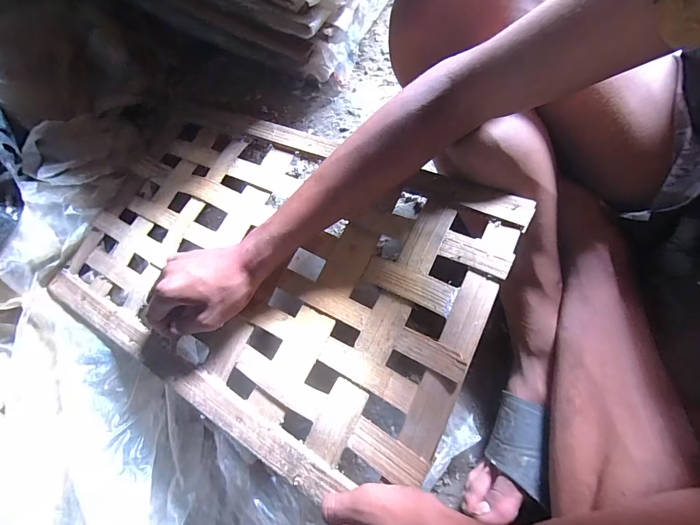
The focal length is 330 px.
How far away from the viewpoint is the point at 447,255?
327 mm

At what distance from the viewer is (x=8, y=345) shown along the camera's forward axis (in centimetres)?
43.3

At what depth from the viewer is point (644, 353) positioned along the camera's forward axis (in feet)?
0.943

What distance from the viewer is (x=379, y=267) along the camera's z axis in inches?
13.29

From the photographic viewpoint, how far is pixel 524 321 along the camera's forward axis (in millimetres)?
360

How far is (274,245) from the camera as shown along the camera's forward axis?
0.320m

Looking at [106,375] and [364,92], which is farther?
[364,92]

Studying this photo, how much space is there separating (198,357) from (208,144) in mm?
295

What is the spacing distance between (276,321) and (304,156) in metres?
0.216

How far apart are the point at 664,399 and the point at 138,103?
73.6 cm

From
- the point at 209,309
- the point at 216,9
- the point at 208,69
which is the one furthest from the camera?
the point at 208,69

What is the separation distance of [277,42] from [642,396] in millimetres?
575

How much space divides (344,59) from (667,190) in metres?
0.443

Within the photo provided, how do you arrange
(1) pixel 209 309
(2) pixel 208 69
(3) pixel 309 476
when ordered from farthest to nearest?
(2) pixel 208 69 > (1) pixel 209 309 > (3) pixel 309 476

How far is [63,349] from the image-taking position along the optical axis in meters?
0.405

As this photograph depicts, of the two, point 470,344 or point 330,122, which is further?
point 330,122

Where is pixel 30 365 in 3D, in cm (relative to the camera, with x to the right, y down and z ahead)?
(-39.9, 12.8, 42.0)

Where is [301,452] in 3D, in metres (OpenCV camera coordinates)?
(-0.043, 0.168, 0.294)

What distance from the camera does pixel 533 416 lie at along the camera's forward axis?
33.8cm

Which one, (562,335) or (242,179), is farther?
(242,179)

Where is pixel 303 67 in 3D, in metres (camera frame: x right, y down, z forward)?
(-0.069, -0.293, 0.490)

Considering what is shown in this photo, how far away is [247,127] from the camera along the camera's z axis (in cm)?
45.8

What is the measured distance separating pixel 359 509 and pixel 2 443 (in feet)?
1.341
